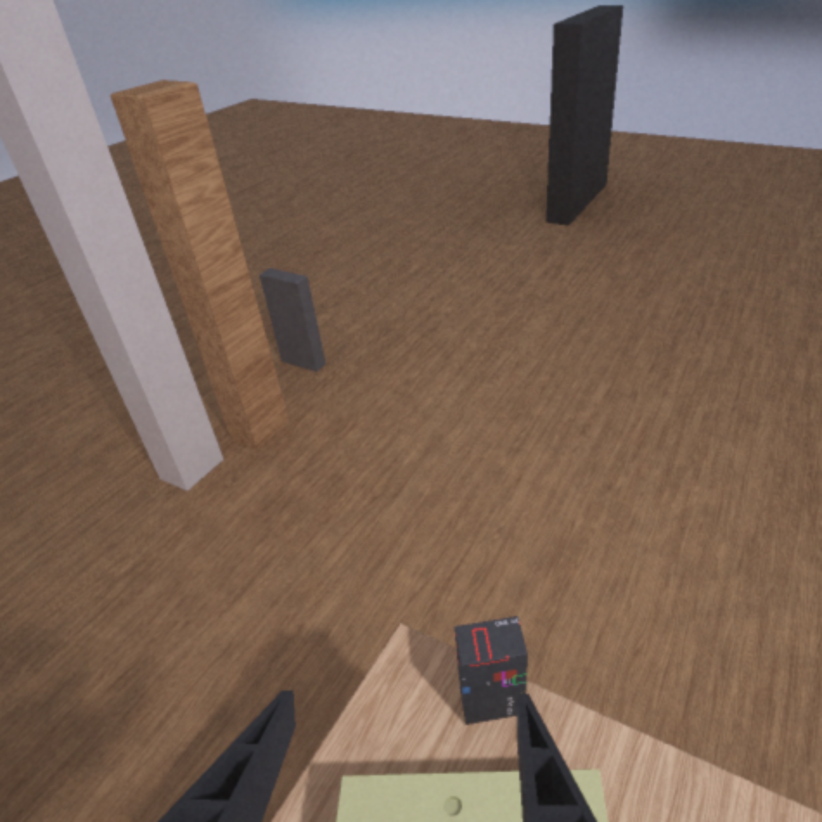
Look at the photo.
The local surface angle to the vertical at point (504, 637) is 90 degrees.
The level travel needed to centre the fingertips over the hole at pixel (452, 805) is 9.3 cm.
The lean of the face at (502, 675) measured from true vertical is 0 degrees.
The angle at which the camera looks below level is 38 degrees.
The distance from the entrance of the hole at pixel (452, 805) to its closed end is 0.5 cm.
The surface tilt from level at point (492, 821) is 0 degrees.
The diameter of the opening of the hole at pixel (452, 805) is 1.2 cm.
